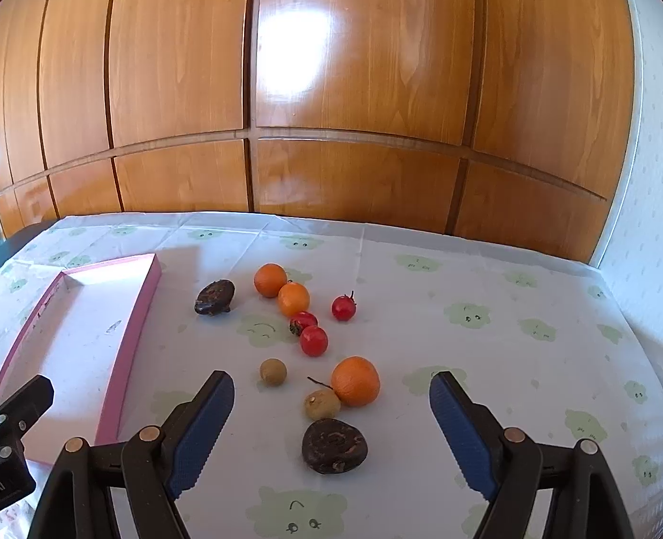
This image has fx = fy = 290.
Q1. Which is nearer in depth, pixel (355, 473) or pixel (289, 424)? Reply in plain English.
A1. That would be pixel (355, 473).

Q2. Which one is less deep in the scene, pixel (260, 388) or pixel (212, 185)? Reply in plain English.
A2. Should be pixel (260, 388).

Q3. Which is nearer to us in this shot, pixel (483, 321) or pixel (331, 481)? Reply in plain English.
A3. It's pixel (331, 481).

Q4. Quick check: how far is pixel (448, 124) from pixel (289, 424), in cm? Reply in plain English.
A4. Looks like 49.1 centimetres.

Q5. how far away is pixel (448, 124) from the camera in this shot
(in cm) Reply in plain English.
A5. 42.6 centimetres from the camera.

Q6. I want to know how far pixel (355, 473) is from pixel (331, 481). (in cm) Reply in plain English.
A6. Looks like 1.9 centimetres.

